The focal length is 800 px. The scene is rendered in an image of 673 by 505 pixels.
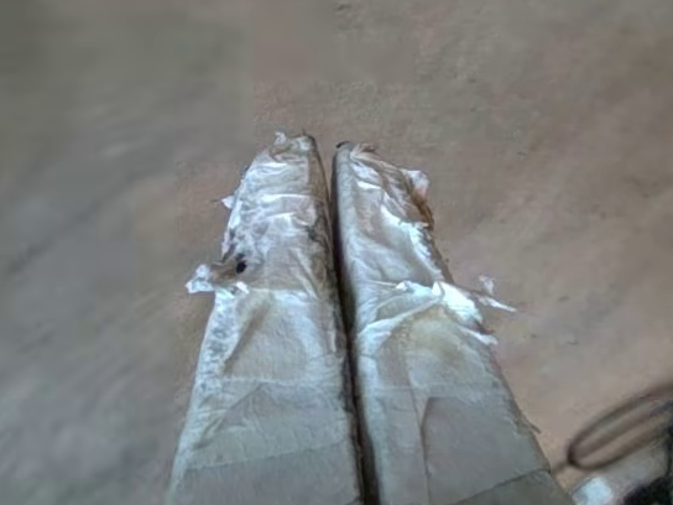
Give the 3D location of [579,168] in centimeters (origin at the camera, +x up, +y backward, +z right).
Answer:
(4.6, -45.2, 13.2)

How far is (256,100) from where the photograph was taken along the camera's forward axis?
287 millimetres

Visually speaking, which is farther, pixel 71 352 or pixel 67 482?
pixel 67 482

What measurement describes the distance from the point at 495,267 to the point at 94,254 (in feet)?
0.86

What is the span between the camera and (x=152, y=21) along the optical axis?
24.1 centimetres

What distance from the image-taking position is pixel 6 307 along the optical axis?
29.7 cm

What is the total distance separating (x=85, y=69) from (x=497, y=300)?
35.0cm

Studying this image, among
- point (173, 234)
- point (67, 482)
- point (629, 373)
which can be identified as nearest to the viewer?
point (173, 234)

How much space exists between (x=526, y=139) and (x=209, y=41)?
196 millimetres

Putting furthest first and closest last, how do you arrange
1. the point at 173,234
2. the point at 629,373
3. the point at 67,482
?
the point at 629,373 → the point at 67,482 → the point at 173,234

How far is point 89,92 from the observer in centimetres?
24.7

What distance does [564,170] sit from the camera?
44.2 centimetres

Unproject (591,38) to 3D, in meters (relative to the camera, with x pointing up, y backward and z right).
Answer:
(0.097, -0.368, 0.114)

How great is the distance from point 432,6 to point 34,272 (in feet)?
0.59

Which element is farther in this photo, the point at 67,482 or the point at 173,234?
the point at 67,482

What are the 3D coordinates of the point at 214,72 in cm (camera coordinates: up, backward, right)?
(6.2, -26.8, -4.3)

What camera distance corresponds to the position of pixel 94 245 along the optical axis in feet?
0.98

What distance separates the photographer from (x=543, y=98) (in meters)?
0.38

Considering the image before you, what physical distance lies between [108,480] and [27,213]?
0.22 meters

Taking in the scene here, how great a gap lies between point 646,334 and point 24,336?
589 millimetres

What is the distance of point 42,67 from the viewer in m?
0.23

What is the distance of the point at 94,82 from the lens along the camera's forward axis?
0.805 ft
